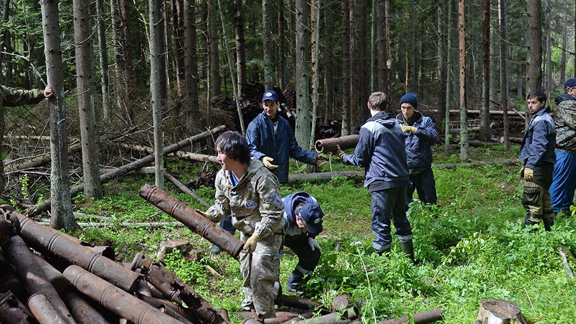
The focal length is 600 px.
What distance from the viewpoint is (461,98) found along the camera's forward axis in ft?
56.3

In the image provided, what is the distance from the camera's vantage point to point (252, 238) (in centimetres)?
580

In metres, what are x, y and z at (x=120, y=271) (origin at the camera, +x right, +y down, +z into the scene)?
(-1.44, 0.94, 5.06)

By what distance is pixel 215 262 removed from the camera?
319 inches

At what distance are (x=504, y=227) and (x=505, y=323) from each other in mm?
3738

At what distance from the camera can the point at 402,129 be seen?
8.68 meters

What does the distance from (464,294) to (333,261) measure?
1.56 meters

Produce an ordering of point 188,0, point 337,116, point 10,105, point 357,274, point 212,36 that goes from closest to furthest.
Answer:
point 357,274
point 10,105
point 188,0
point 212,36
point 337,116

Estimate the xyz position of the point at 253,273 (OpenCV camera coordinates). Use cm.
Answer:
(-35, 113, 601)

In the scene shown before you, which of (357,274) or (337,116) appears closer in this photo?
(357,274)

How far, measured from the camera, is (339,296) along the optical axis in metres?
6.14

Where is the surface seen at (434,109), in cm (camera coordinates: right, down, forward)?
(771, -276, 3210)

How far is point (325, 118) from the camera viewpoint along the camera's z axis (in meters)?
23.5

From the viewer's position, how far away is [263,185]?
5924 mm

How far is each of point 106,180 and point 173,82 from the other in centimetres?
1020

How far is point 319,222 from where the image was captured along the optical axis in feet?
22.3

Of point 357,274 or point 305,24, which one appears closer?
point 357,274

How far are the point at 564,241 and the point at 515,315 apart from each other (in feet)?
9.73

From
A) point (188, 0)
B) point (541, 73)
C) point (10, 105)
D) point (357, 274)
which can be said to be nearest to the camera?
point (357, 274)

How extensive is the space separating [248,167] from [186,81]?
10329 mm

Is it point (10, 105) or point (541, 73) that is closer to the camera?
point (10, 105)

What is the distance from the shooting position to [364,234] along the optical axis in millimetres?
9987

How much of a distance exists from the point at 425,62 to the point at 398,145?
3569 centimetres
